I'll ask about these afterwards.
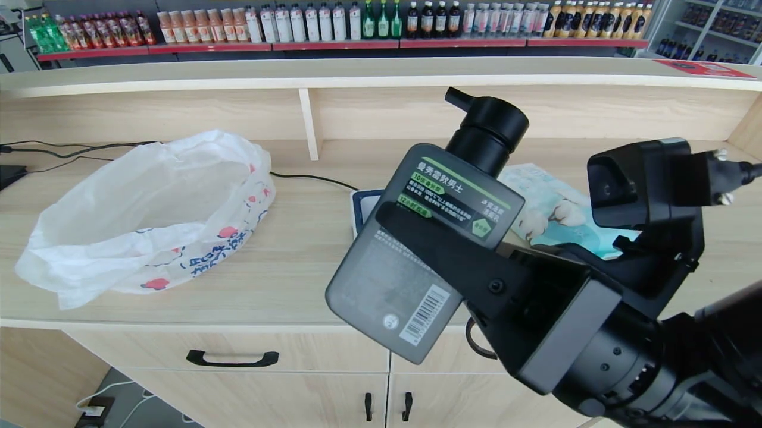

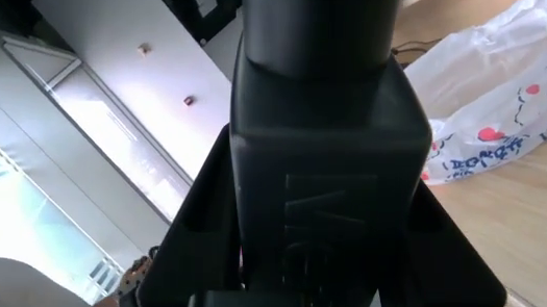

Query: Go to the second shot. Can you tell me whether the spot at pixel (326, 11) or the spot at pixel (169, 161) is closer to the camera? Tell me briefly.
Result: Looks like the spot at pixel (326, 11).
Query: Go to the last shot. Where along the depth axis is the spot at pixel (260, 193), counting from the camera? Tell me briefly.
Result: Depth: 0.067 metres.
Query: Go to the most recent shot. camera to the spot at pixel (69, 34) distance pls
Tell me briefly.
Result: Its depth is about 3.231 metres.
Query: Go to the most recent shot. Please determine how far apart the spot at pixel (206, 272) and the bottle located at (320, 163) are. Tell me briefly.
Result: Close to 0.032 metres.
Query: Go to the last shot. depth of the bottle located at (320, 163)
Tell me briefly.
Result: Its depth is about 0.062 metres.
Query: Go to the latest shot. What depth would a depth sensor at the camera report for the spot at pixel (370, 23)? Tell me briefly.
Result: About 0.063 metres from the camera.
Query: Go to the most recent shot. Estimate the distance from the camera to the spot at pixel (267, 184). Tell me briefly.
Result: I'd estimate 0.065 metres.
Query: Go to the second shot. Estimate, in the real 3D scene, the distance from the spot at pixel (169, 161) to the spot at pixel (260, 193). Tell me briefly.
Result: Just about 3.545 metres.
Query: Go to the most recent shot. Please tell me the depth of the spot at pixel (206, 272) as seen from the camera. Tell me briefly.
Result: About 0.069 metres.
